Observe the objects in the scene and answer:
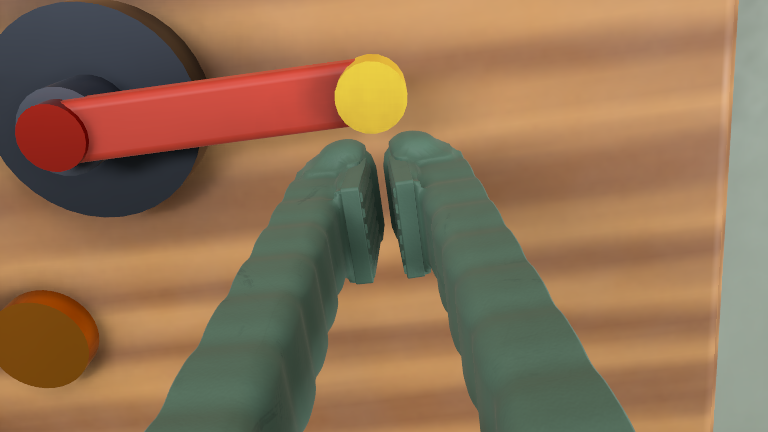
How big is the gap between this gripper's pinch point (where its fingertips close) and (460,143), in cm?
10.6

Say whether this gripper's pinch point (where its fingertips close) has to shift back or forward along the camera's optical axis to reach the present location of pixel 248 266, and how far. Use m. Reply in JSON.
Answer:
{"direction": "back", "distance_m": 0.077}

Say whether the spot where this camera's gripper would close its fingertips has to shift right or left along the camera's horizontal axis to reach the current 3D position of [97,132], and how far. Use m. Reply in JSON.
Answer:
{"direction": "left", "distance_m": 0.116}

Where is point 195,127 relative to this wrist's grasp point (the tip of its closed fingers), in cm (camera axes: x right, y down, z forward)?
(-7.6, -2.8, 3.1)

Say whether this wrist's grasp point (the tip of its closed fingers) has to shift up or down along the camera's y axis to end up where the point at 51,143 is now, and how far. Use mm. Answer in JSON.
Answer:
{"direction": "up", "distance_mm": 22}

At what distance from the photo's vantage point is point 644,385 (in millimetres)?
381

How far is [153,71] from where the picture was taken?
29.3 centimetres

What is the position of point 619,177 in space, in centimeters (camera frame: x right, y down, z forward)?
(12.0, -2.0, 33.5)

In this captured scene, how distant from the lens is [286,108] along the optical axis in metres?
0.26

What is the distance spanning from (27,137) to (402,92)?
151 millimetres

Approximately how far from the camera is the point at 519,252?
5.74 inches

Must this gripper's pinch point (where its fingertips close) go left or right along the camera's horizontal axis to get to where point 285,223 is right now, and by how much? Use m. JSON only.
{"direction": "left", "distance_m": 0.027}

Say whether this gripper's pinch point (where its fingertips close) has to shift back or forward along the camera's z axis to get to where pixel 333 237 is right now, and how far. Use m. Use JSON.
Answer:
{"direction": "back", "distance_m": 0.045}

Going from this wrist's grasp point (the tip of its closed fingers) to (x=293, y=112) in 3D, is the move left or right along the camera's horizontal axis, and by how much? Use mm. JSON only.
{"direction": "left", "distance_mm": 36}

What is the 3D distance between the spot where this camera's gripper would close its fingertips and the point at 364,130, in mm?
35

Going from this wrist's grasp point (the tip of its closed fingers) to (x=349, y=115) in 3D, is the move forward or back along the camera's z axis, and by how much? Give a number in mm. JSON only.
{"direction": "forward", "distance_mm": 20}

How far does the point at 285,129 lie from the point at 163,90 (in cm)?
5.0

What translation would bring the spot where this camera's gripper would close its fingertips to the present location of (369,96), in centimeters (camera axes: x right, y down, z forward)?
(-0.6, -3.8, 1.8)

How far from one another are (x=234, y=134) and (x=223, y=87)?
1.9 centimetres

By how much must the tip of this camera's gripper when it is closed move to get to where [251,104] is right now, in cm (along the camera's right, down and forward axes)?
(-5.3, -3.7, 2.8)
